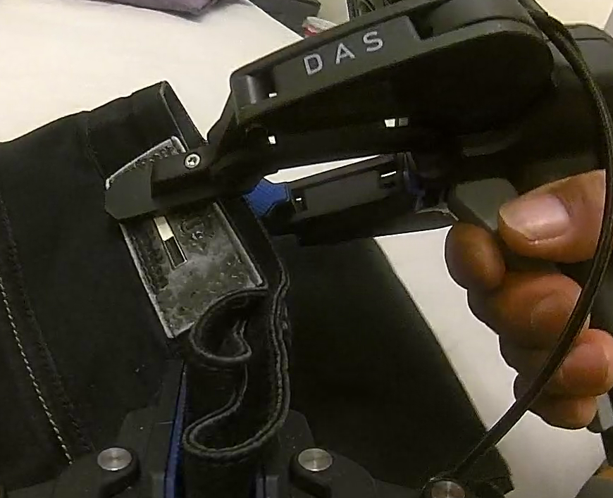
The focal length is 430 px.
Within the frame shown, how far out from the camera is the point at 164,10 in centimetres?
72.1

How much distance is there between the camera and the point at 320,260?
0.263 m

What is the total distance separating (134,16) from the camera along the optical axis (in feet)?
2.177

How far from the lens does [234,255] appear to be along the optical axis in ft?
0.499

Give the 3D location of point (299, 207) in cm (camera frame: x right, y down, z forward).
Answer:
(-0.3, -1.7, 17.9)

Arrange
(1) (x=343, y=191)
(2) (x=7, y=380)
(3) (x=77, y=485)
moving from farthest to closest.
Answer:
(1) (x=343, y=191) > (2) (x=7, y=380) > (3) (x=77, y=485)

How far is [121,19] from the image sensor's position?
637mm

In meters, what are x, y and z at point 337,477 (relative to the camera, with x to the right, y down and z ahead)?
(0.008, 0.045, 0.079)

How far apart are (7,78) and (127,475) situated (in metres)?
0.495

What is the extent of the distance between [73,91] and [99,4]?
42.3 cm

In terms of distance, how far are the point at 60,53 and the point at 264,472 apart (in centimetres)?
58.1

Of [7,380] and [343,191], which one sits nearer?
[7,380]

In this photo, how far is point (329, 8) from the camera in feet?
5.869

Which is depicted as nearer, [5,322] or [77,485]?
[77,485]

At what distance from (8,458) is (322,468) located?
0.377 ft

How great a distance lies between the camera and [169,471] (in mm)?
78

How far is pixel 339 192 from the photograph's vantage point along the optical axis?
17.8 cm

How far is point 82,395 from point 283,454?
9.0 cm

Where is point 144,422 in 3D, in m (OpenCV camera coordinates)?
(-0.037, 0.042, 0.093)

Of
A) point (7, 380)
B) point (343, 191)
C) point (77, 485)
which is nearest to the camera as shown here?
point (77, 485)

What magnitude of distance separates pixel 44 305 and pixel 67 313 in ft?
0.038

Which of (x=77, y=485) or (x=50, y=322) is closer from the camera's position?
(x=77, y=485)

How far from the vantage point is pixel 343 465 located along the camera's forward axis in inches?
3.29
